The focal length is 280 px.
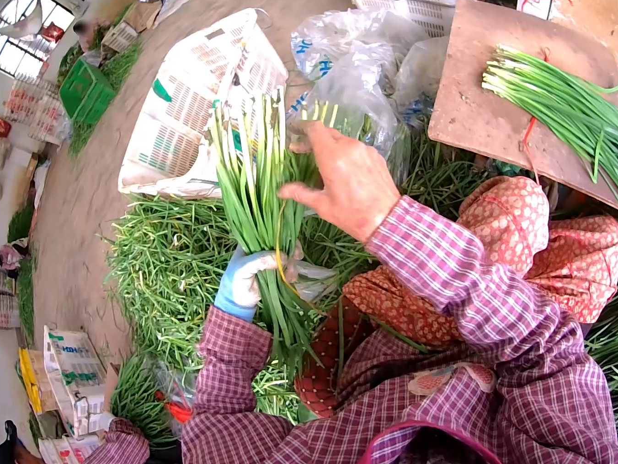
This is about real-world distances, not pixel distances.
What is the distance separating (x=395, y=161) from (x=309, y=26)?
561mm

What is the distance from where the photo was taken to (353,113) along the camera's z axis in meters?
0.559

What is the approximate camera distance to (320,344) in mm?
484

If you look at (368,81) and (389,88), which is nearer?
(368,81)

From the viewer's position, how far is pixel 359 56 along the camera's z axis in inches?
19.14

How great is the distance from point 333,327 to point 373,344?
90mm

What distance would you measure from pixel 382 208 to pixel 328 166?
6.0 centimetres

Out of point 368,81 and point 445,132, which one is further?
point 368,81

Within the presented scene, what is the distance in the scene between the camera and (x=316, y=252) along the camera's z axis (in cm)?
80.4

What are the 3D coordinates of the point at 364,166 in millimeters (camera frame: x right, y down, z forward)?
(49, -59, 245)

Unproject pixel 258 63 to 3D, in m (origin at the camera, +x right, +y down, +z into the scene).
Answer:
(-0.174, -0.553, 0.794)

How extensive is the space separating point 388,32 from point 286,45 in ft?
1.703

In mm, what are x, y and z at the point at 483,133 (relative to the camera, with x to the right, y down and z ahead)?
(271, -154, 356)

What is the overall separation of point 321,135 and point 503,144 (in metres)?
0.308

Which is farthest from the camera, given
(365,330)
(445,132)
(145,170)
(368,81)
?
(145,170)

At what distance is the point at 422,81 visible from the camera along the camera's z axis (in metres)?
0.613

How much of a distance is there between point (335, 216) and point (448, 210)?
49.6 centimetres

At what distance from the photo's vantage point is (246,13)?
70.5cm

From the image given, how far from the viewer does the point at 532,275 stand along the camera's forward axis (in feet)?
1.281

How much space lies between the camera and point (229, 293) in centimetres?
34.7

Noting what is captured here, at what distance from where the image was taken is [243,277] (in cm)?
33.2

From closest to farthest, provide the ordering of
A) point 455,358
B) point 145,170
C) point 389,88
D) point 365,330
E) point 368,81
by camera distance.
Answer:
1. point 455,358
2. point 368,81
3. point 365,330
4. point 389,88
5. point 145,170

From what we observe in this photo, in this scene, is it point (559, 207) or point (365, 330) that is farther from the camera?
point (559, 207)
